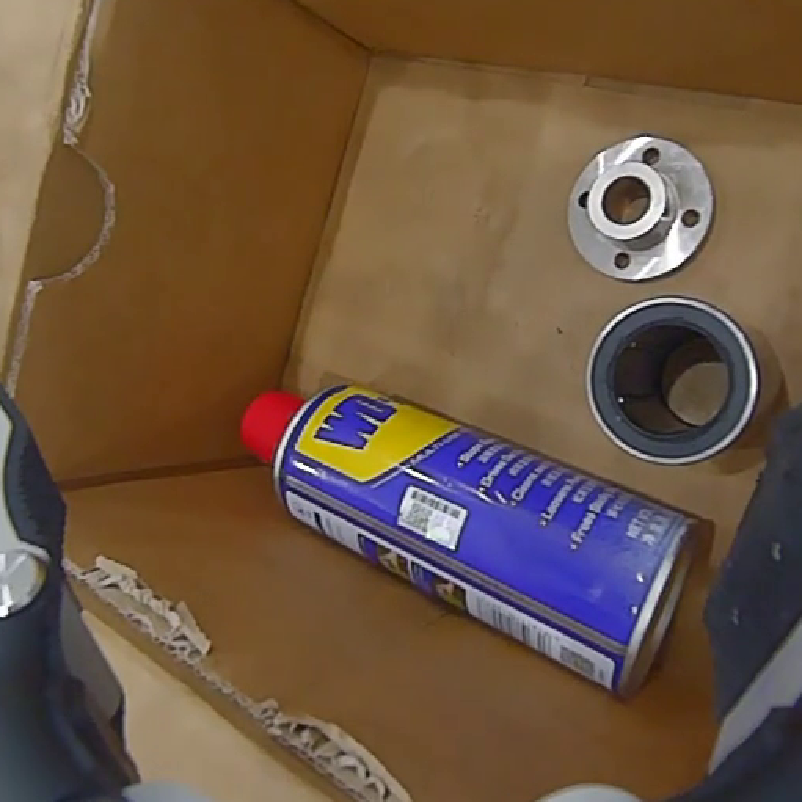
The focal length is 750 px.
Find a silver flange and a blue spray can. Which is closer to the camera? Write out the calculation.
Silver flange: at (641, 203), depth: about 29.7 cm
Blue spray can: at (473, 531), depth: about 26.2 cm
Comparison: 26.2 < 29.7
Answer: blue spray can
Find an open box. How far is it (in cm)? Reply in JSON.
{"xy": [215, 211], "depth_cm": 31.8}
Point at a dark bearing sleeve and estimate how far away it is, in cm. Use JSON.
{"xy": [675, 377], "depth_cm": 27.0}
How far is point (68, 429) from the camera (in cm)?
28.8
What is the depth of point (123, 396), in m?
0.304
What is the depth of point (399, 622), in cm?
26.3
